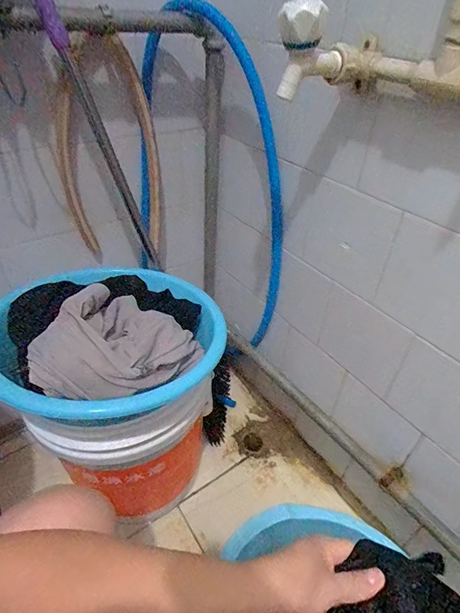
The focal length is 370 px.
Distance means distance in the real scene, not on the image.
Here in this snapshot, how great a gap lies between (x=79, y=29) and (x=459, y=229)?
54.6 centimetres

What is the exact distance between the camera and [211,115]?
69.2 centimetres

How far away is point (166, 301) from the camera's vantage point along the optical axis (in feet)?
2.21

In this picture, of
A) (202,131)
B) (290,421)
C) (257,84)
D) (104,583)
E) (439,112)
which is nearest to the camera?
(104,583)

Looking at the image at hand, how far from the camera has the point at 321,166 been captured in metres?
0.54

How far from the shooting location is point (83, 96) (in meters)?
0.55

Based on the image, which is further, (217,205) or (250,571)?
(217,205)

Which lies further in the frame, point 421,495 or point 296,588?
point 421,495

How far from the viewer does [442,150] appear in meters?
0.40

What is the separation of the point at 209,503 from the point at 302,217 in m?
0.61

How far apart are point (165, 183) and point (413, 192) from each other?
0.47 m

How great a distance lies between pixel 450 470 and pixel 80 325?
575 millimetres

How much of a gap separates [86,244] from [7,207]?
0.16 meters

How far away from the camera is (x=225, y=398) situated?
3.114 ft

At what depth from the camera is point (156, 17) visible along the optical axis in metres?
0.57

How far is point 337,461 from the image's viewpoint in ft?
2.64

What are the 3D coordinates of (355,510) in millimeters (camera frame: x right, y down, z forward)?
(255, 413, 744)

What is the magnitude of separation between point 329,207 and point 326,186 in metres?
0.03

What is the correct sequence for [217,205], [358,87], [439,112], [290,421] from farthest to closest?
1. [290,421]
2. [217,205]
3. [358,87]
4. [439,112]

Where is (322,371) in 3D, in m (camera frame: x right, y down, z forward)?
(0.177, 0.124, 0.698)

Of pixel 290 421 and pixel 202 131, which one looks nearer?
pixel 202 131

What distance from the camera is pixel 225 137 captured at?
702mm

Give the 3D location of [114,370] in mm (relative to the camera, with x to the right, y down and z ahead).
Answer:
(-133, 74, 423)
